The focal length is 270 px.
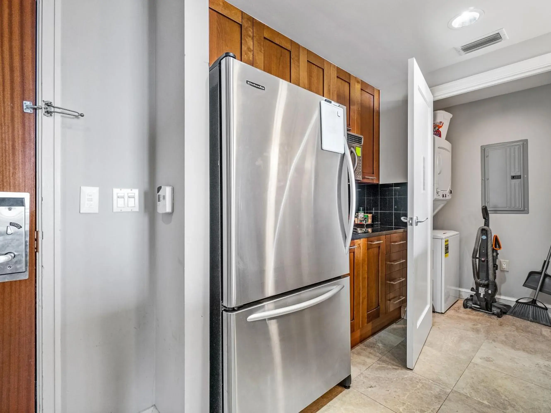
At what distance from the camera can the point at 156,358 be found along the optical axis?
134 centimetres

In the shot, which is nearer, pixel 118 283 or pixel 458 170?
pixel 118 283

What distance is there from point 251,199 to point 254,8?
132 centimetres

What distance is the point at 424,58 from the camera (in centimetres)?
241

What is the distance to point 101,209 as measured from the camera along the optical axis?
47.8 inches

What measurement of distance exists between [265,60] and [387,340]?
243cm

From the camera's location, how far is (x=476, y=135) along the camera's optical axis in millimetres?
3300

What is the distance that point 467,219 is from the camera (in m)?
3.37

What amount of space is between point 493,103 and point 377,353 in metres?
3.08

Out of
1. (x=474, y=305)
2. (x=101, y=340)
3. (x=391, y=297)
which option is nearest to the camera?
(x=101, y=340)

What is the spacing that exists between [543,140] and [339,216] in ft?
9.19

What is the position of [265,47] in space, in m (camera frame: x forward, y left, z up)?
(1.84, 0.07, 1.10)

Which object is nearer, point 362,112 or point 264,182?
point 264,182

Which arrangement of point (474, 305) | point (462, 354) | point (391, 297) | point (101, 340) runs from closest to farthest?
point (101, 340)
point (462, 354)
point (391, 297)
point (474, 305)

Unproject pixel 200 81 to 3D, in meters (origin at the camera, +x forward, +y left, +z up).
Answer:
(1.14, 0.32, 0.54)

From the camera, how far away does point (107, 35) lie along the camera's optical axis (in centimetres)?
124

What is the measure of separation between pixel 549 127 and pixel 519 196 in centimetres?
74

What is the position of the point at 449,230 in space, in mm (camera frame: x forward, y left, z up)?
(3418, -2163, -298)

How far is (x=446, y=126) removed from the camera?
3.08 m

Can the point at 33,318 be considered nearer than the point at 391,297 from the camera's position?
Yes

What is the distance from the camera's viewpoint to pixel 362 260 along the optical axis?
7.06 ft

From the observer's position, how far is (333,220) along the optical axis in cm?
156

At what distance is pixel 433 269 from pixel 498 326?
2.27 ft
